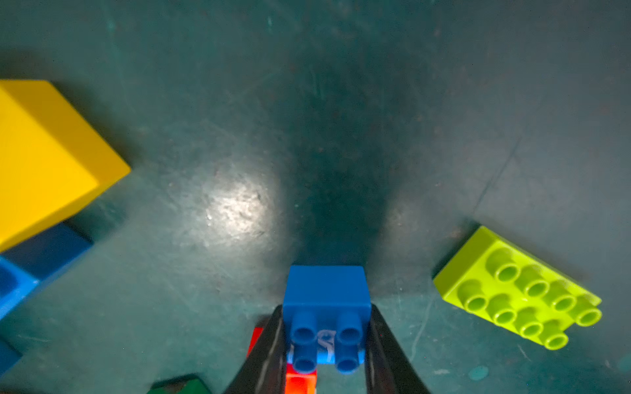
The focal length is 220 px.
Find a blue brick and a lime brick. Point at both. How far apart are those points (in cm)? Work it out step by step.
Blue brick: at (327, 307), depth ≈ 7.6 cm
Lime brick: at (494, 281), depth ≈ 8.8 cm
Offset in the image plane ≈ 6.7 cm
Depth offset = 8.8 − 7.6 = 1.2 cm
Total distance = √(offset in the image plane² + depth offset²) = √(6.7² + 1.2²) = 6.8 cm
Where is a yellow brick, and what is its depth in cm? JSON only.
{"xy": [60, 166], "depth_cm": 6.1}
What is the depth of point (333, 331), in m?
0.079
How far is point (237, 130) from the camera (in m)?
0.074
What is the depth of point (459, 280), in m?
0.088
